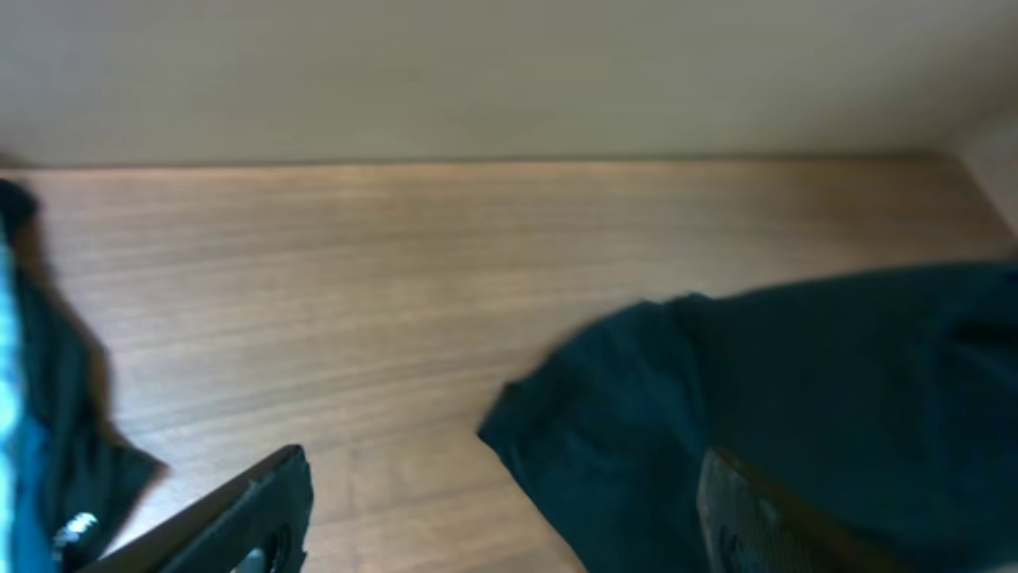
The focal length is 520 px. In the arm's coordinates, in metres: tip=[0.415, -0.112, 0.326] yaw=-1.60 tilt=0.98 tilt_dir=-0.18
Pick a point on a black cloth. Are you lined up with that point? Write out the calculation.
Black cloth: pixel (97, 475)
Going straight down, the gripper lands at: (404, 545)
Gap right in the picture: about -0.207 m
Gap up in the picture: about 0.037 m
Picture right, in the arm's axes = (cos(yaw), sin(yaw)) = (cos(-1.60), sin(-1.60)) = (-0.029, -1.000)
Picture up, in the arm's axes = (-sin(yaw), cos(yaw)) = (1.000, -0.029)
Move = gap right * picture right + gap up * picture up = -0.207 * (-0.029, -1.000) + 0.037 * (1.000, -0.029) = (0.043, 0.206) m
Target = tip + move = (0.415, -0.112) + (0.043, 0.206) = (0.458, 0.094) m
Length of the move = sqrt(0.043^2 + 0.206^2) = 0.210 m
Lined up (within 0.02 m)? 0.210 >= 0.02, so no
